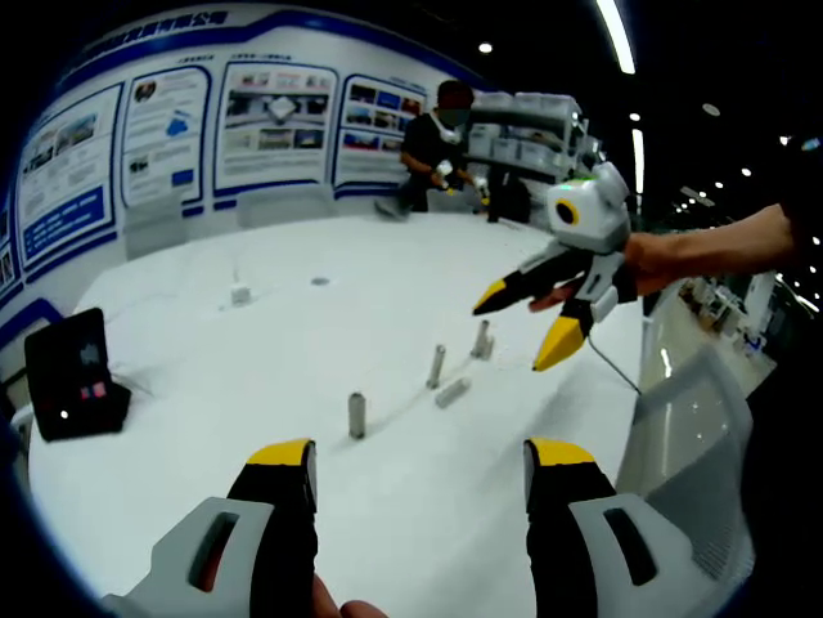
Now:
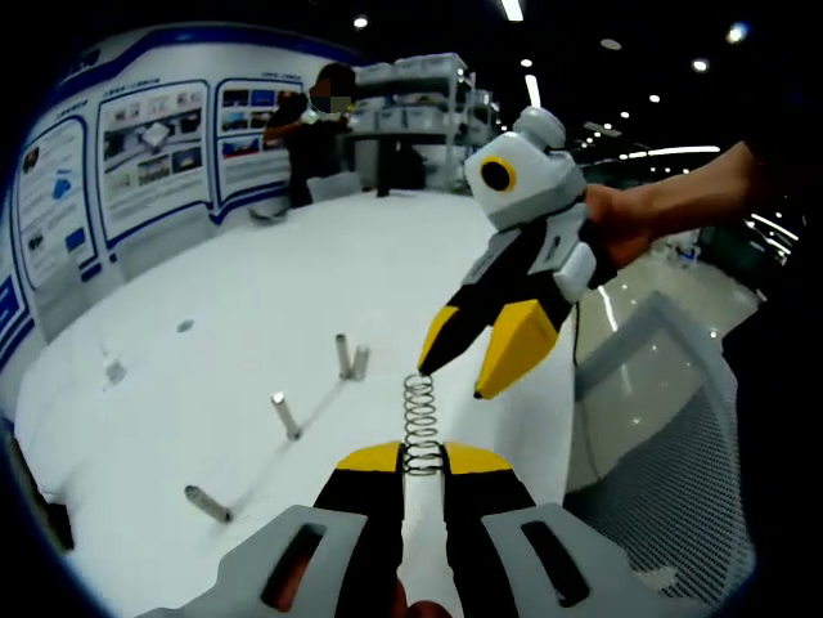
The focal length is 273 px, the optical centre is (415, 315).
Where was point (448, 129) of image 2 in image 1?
[558, 171]
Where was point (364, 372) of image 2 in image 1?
[489, 356]
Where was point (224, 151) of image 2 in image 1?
[345, 140]
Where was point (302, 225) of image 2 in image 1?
[423, 230]
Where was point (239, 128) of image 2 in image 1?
[363, 123]
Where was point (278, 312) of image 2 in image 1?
[413, 294]
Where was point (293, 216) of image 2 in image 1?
[413, 219]
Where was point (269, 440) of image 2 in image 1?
[409, 385]
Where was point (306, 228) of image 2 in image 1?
[427, 233]
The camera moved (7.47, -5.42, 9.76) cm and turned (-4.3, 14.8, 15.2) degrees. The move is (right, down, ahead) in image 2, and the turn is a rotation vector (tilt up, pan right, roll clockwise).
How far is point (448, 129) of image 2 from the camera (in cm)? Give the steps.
Same point in image 1: (558, 171)
Lens distortion: too large to triangulate
Estimated depth ≈ 182.2 cm
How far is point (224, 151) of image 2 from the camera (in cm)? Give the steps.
Same point in image 1: (345, 140)
Lens distortion: too large to triangulate
Estimated depth ≈ 146.7 cm
